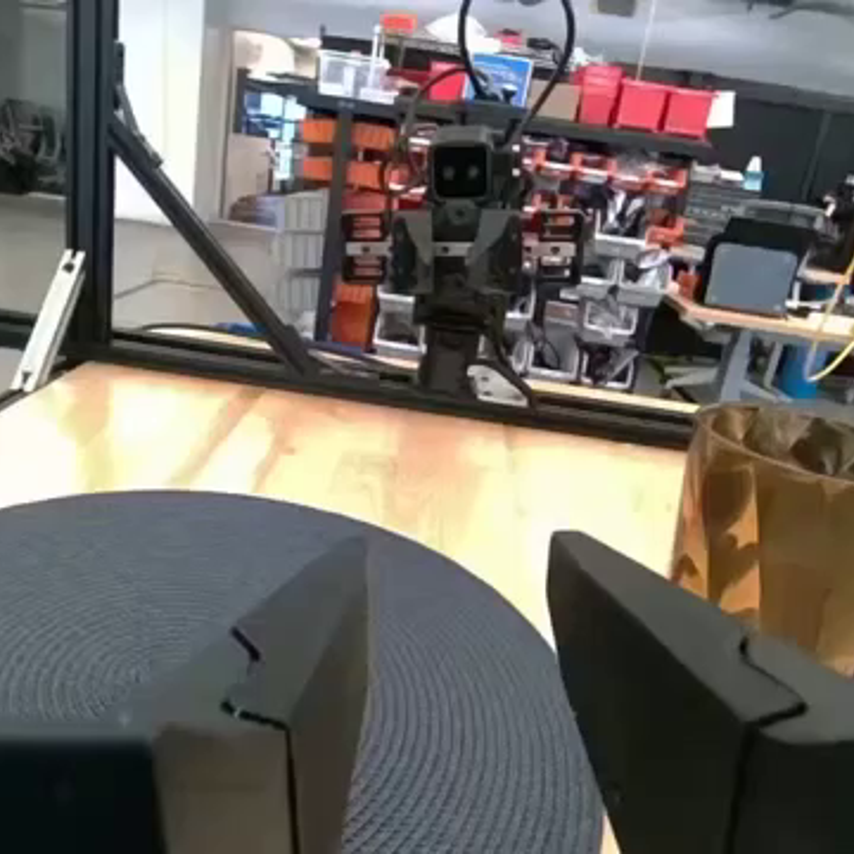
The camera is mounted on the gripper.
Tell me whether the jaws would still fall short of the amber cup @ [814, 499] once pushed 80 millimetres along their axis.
Yep.
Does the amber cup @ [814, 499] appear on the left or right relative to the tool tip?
Right.
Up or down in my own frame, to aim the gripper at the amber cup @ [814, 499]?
Down.
